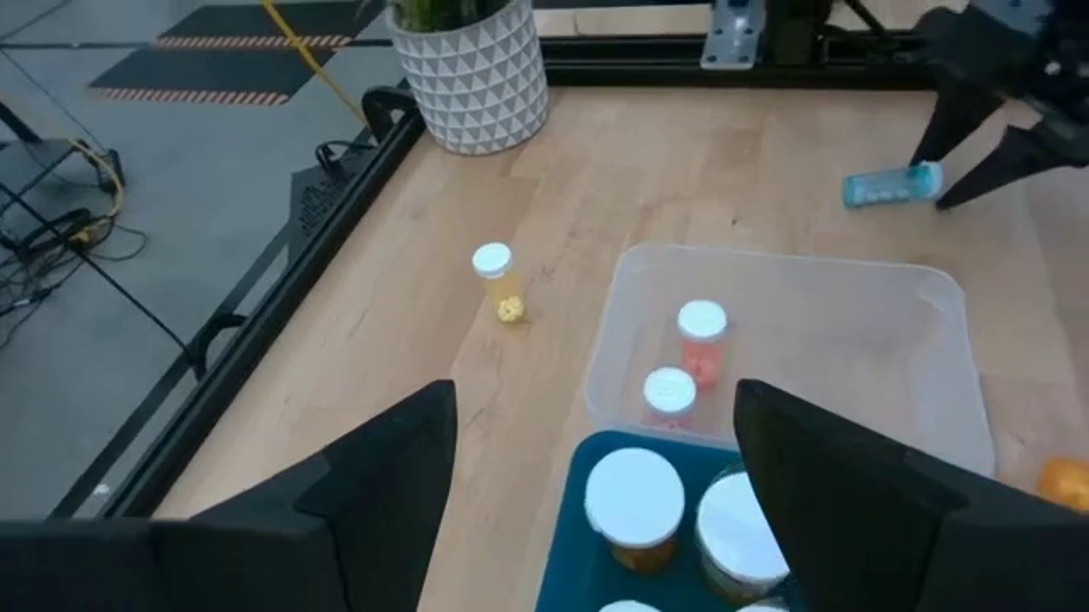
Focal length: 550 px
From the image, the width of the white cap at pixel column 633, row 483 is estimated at 4.3 centimeters.
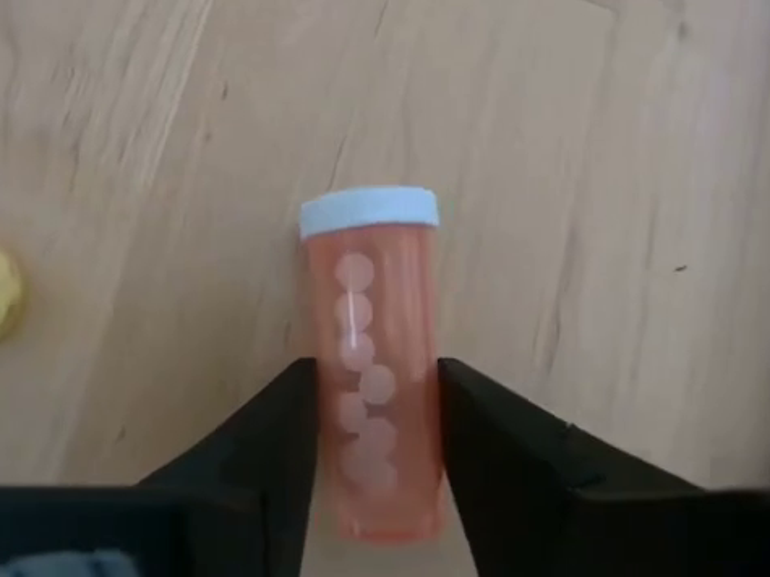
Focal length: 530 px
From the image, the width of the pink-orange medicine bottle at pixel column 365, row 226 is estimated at 2.2 centimeters.
